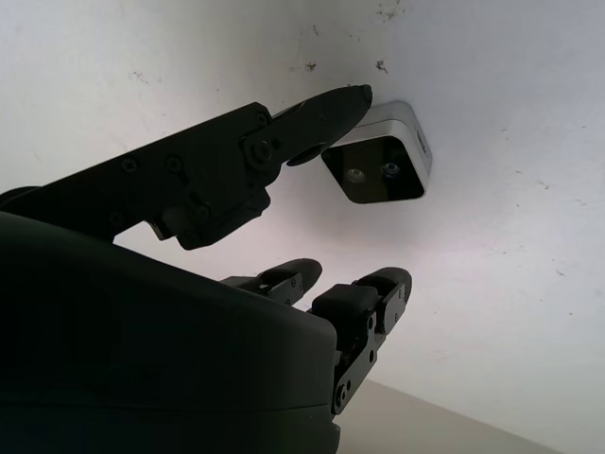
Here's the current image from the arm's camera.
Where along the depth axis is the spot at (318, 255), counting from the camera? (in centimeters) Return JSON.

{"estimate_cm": 30.7}

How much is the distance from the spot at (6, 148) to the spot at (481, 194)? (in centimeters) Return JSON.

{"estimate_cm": 39.3}

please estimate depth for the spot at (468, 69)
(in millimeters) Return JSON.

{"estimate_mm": 141}

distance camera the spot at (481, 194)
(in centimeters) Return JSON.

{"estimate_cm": 19.2}

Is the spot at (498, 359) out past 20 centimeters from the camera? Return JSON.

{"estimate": true}

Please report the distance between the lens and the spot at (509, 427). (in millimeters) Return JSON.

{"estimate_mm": 578}

